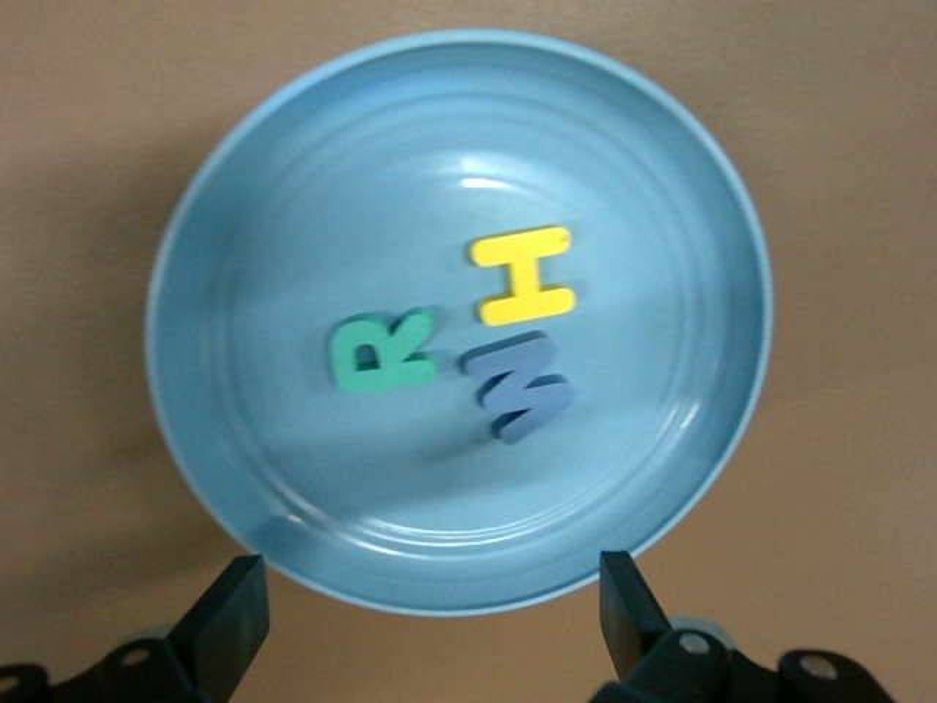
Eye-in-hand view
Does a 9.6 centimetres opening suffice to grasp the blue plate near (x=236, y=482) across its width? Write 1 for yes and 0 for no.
0
